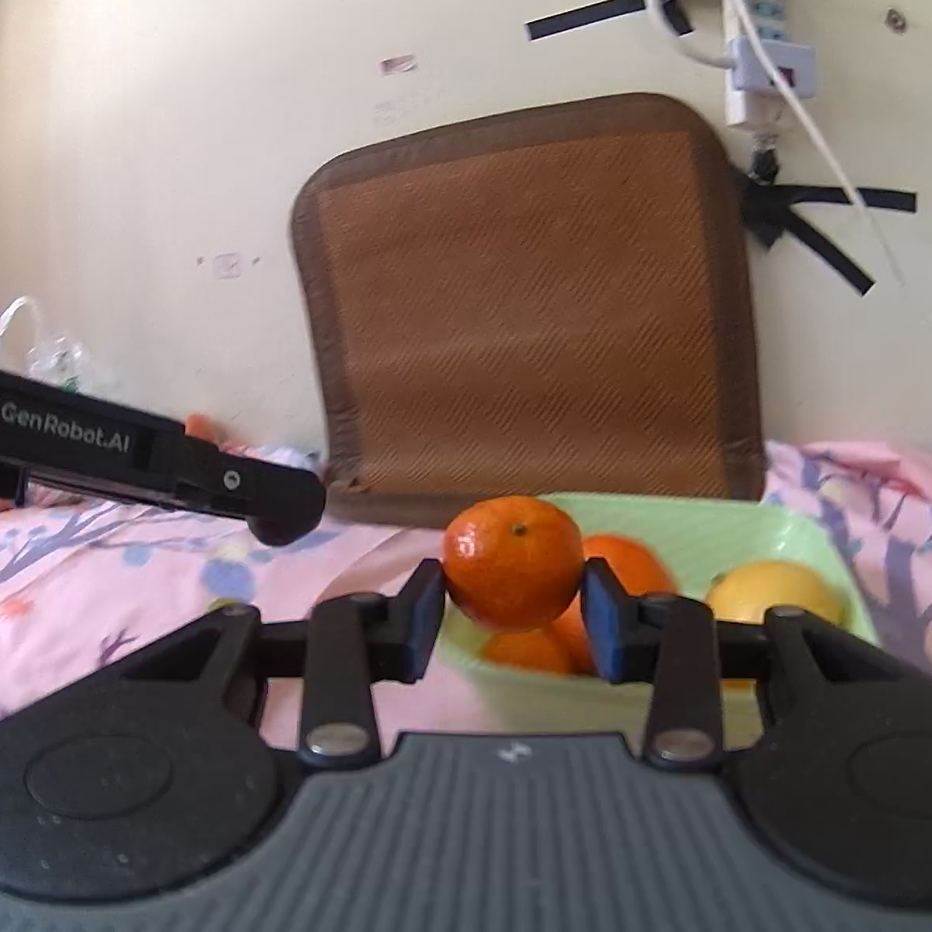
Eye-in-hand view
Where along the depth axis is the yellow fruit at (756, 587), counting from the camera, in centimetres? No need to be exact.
21 centimetres
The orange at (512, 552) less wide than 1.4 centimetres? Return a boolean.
False
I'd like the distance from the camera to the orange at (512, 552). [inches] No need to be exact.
5 inches
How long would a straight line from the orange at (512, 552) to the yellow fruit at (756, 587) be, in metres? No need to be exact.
0.14 metres
